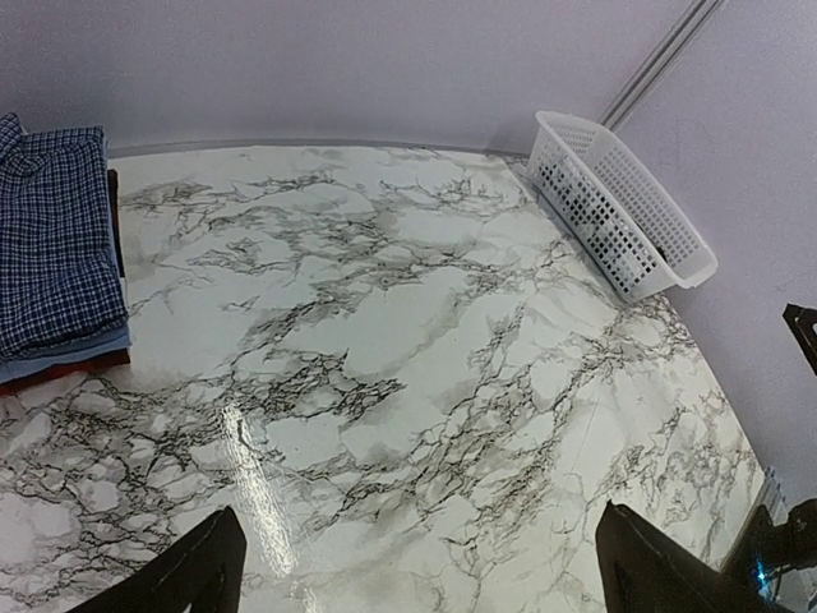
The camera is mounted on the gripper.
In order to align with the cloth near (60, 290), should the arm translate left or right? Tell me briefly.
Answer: Left, that's it.
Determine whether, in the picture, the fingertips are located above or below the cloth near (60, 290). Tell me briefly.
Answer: The fingertips appear below the cloth near (60, 290) in the picture.
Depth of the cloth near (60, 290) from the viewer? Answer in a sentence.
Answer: That's 19.9 centimetres.
